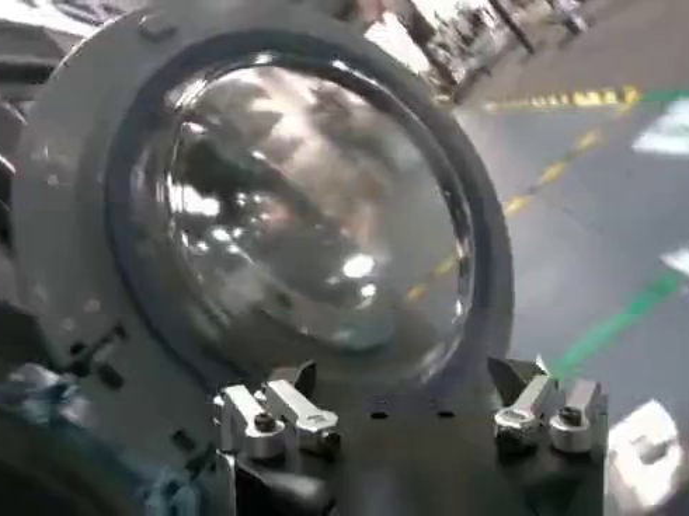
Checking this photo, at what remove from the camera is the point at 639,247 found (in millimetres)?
943

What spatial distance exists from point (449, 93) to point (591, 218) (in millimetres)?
6217

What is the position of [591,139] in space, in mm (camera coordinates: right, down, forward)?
(925, -445, 1659)

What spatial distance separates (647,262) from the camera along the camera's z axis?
878 mm

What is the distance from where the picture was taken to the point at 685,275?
768mm

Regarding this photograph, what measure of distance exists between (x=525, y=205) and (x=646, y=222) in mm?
709

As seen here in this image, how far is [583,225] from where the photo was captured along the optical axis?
47.93 inches

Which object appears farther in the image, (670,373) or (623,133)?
(623,133)

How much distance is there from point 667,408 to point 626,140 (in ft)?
3.550

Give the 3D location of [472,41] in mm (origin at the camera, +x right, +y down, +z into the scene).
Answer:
(1874, -3176, 6658)

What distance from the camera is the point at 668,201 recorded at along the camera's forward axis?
0.979 meters

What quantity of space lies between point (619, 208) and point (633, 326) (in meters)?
0.467

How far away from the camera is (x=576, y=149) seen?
1705 mm

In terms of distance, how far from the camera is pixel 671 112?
4.245 ft

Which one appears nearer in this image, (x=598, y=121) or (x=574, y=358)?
(x=574, y=358)

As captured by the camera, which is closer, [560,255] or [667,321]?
[667,321]

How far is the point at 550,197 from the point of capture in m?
1.547
